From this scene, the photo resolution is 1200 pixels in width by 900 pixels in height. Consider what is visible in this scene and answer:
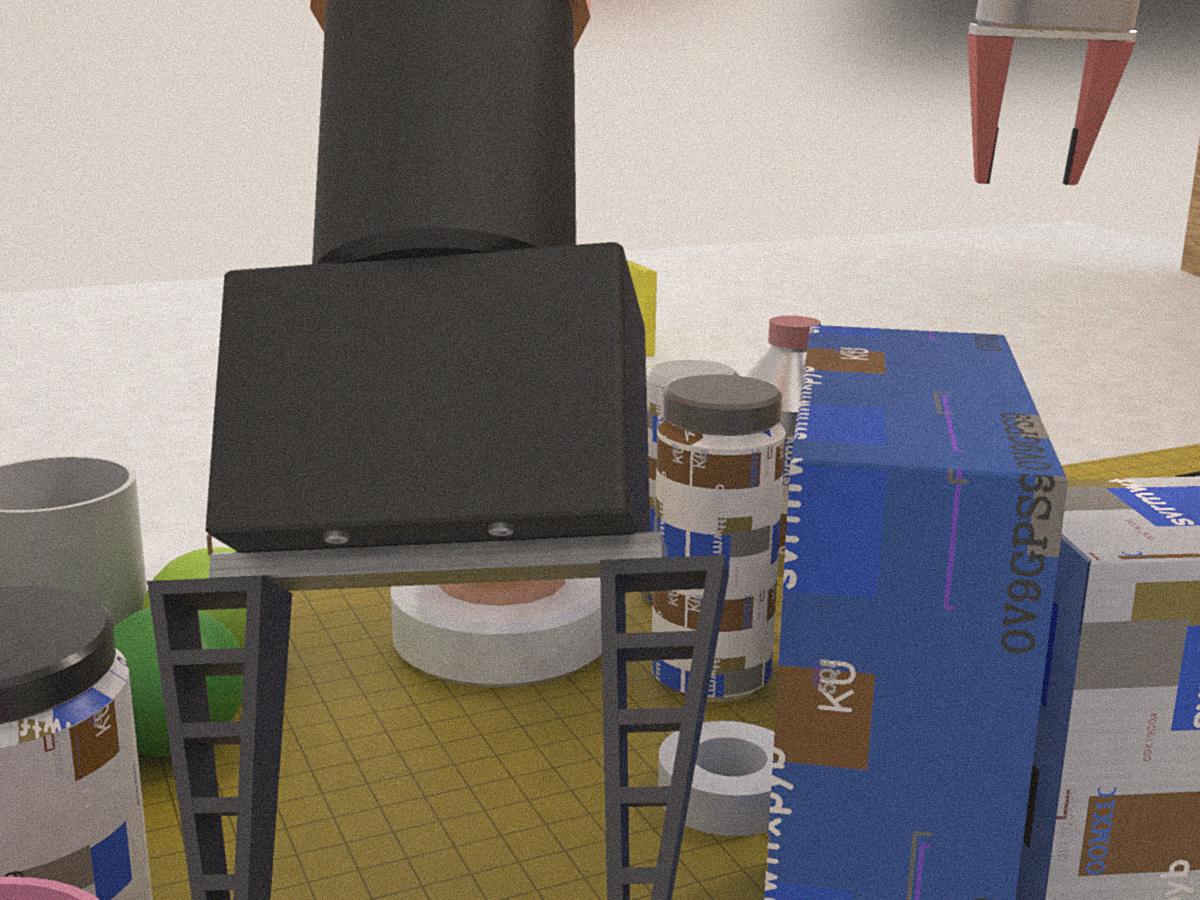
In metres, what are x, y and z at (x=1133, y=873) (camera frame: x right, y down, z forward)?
(0.169, 0.134, 0.437)

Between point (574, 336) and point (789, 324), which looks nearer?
point (574, 336)

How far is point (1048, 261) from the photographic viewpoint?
5.523 meters

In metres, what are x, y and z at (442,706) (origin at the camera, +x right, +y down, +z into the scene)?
(-0.076, 0.124, 0.665)

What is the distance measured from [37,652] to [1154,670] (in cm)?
34.5

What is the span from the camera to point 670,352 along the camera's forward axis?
4.030 m

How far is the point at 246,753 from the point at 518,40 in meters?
0.163

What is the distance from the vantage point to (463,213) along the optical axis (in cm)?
28.7

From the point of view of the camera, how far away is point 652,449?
2.448 ft

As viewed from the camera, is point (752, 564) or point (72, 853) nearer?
point (72, 853)

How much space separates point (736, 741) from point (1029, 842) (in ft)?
0.571

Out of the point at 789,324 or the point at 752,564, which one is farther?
the point at 789,324

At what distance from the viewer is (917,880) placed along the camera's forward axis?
37.0 centimetres

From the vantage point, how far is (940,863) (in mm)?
368

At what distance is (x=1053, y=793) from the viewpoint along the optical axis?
430 millimetres

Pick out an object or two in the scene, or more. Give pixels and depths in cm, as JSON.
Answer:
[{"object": "box", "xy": [911, 619], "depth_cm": 34.8}]

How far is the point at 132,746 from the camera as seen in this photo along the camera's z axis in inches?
18.40

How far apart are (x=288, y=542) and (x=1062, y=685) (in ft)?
0.826
